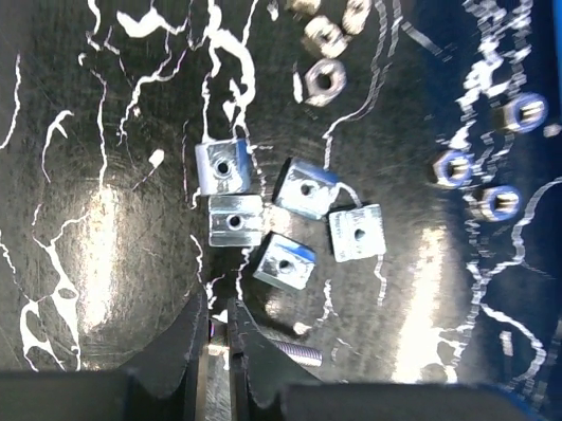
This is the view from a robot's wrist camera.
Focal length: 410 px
Operator: Set the gripper width for the silver nut at pixel x=325, y=78: how wide is it? Tell me briefly.
Robot: Around 1.5 cm across.
Operator: What's the distance to the silver nut at pixel x=325, y=78 from the camera position? Tell me briefly.
Robot: The silver nut at pixel x=325, y=78 sits about 15.4 cm away.
